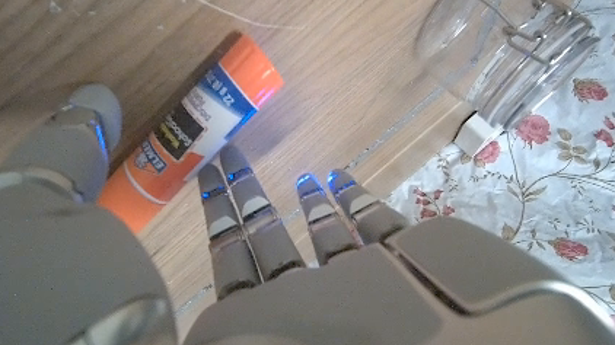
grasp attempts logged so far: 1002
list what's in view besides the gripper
glue stick, clear glass jar, wood-look surface, floral cloth
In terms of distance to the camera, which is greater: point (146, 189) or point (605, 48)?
Point (605, 48).
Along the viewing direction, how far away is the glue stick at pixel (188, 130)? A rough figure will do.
0.14 m.
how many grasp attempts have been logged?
1002 grasp attempts
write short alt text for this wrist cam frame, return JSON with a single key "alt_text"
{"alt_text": "Grey robot hand reaching toward an orange glue stick on a wooden surface, with a clear glass jar and floral fabric to the right"}
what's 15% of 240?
15% of 240 is 36.
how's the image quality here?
a bit soft and grainy, adequately lit
